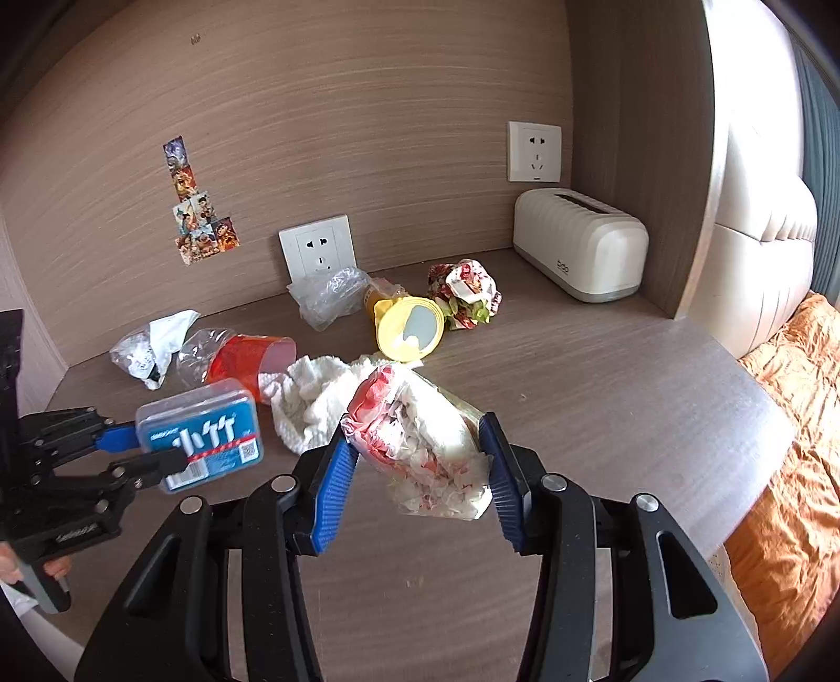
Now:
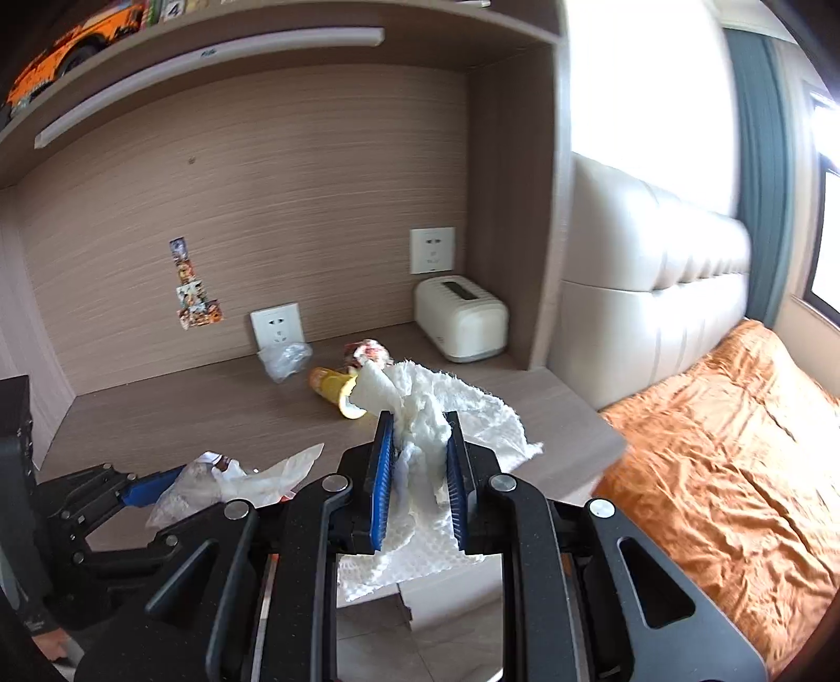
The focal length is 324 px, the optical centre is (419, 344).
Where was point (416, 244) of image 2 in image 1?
[515, 142]
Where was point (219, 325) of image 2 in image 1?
[233, 254]
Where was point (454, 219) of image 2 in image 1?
[559, 116]
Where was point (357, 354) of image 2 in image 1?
[450, 280]
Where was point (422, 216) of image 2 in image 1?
[520, 107]
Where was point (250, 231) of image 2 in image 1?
[277, 115]
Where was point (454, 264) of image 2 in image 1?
[561, 175]
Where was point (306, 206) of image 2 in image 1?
[362, 80]
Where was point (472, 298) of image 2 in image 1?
[605, 212]
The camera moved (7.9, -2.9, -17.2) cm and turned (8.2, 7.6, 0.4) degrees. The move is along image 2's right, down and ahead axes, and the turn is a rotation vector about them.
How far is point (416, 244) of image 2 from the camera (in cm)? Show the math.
In image 1: (515, 142)
Lens distortion: too large to triangulate
Estimated depth ≈ 56.1 cm
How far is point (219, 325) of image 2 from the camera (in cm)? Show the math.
In image 1: (233, 254)
Lens distortion: too large to triangulate
Estimated depth ≈ 49.2 cm
